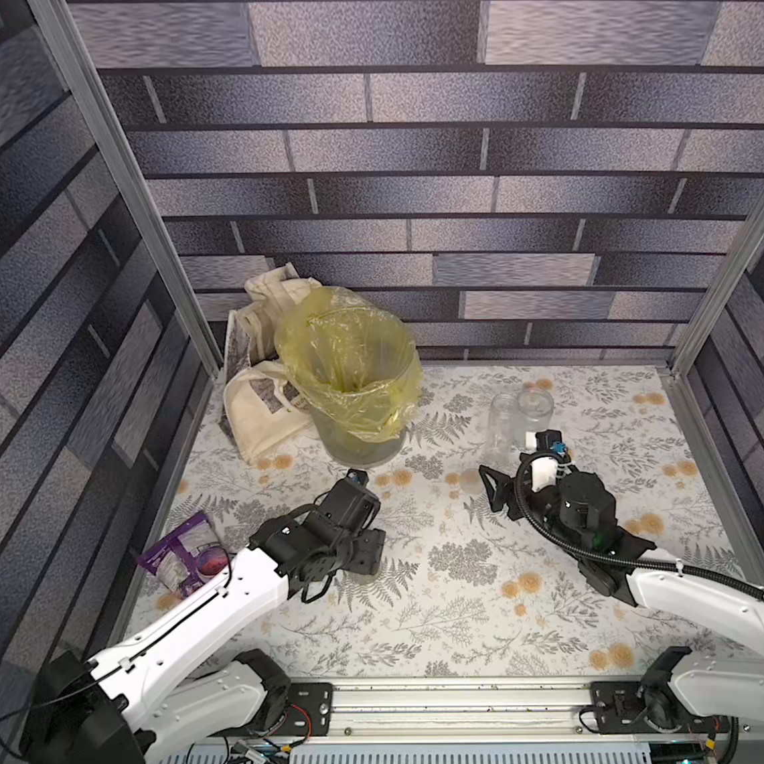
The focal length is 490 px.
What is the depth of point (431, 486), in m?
1.013
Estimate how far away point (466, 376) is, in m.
1.212
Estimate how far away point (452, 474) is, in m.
1.018
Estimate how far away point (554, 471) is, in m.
0.720
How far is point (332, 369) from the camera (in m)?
1.009
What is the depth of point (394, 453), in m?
1.056
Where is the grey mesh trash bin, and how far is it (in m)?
(342, 446), 1.031 m
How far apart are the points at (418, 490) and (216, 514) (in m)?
0.409
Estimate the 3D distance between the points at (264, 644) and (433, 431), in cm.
53.4
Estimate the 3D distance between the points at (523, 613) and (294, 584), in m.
0.473
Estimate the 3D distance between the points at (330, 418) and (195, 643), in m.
0.457
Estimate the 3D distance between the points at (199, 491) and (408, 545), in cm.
45.0
